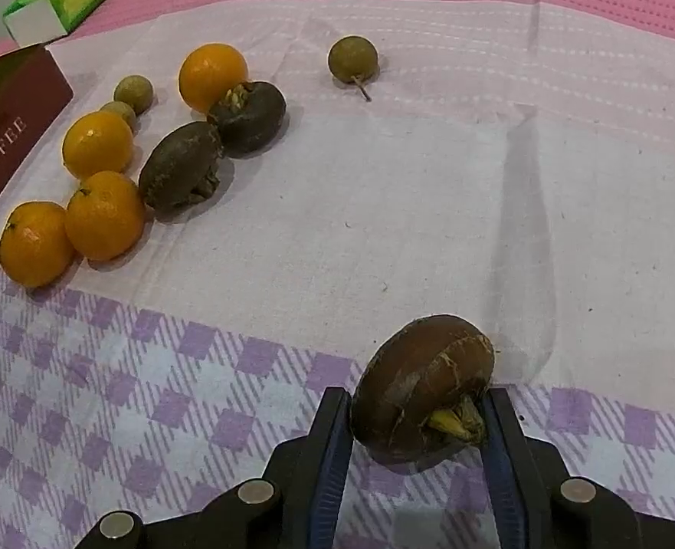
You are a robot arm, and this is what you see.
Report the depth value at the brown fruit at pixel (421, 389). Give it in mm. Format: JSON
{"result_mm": 99}
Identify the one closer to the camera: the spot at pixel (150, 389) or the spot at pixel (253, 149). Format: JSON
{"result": "spot at pixel (150, 389)"}
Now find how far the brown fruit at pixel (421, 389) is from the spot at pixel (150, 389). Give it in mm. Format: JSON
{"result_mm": 104}
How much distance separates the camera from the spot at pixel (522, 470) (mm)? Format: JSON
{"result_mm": 80}
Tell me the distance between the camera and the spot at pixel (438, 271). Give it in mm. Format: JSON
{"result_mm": 156}
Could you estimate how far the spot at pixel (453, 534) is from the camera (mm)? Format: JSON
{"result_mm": 112}
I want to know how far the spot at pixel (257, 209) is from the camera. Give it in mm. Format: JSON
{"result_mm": 190}
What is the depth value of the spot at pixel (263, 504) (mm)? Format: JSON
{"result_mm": 77}
